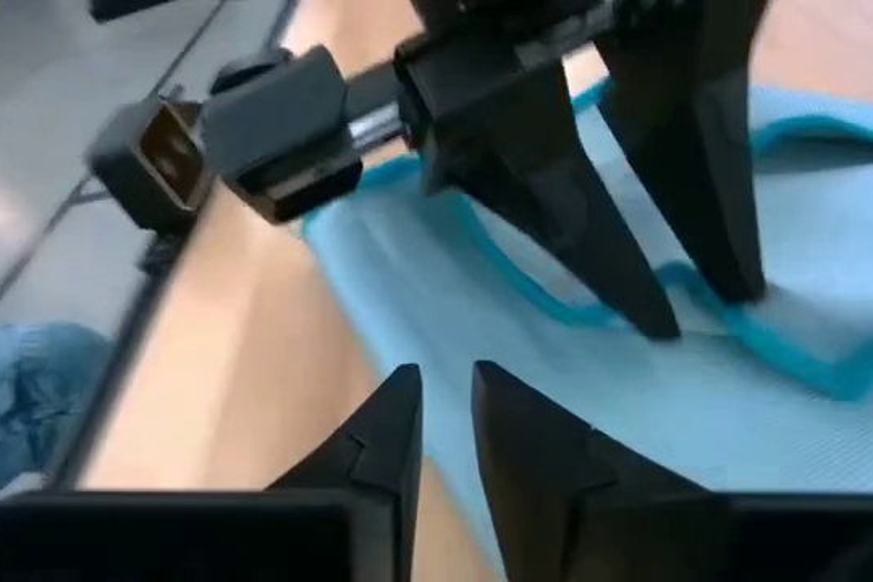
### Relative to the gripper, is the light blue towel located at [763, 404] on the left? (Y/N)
N

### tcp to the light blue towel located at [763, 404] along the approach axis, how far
1.4 centimetres

